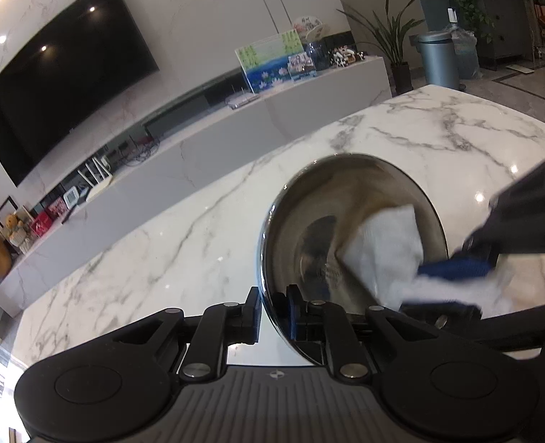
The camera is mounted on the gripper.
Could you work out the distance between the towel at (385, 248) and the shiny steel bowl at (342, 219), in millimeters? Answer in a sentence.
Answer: A string stretched from the towel at (385, 248) to the shiny steel bowl at (342, 219) would measure 34 millimeters.
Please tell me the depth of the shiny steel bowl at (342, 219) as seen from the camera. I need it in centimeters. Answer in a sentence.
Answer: Seen from the camera, the shiny steel bowl at (342, 219) lies at a depth of 16.2 centimeters.
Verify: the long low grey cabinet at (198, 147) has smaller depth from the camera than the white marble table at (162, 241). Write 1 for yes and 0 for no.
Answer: 0
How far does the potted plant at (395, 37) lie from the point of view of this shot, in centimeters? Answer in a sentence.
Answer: From the viewpoint of this photo, the potted plant at (395, 37) is 123.7 centimeters away.
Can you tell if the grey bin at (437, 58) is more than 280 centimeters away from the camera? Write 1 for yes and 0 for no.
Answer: 0
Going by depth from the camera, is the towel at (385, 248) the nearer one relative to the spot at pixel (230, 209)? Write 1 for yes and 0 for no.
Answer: 1
